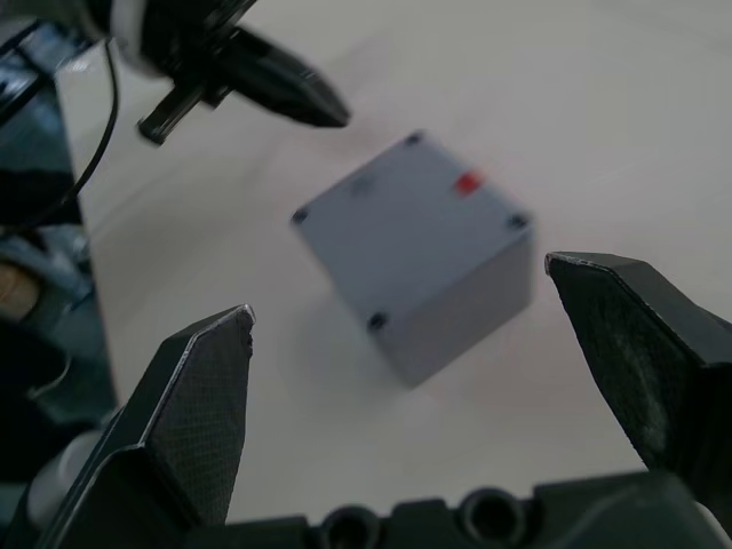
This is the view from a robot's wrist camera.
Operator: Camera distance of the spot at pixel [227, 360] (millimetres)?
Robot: 88 mm.
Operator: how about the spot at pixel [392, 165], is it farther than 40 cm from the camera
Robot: No.
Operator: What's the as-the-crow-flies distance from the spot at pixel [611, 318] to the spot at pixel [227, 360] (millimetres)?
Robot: 72 mm.
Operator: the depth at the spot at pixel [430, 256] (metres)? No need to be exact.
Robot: 0.16 m.
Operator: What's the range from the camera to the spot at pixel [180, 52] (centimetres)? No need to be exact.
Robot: 22 cm.
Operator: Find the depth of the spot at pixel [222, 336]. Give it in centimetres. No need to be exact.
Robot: 9 cm.
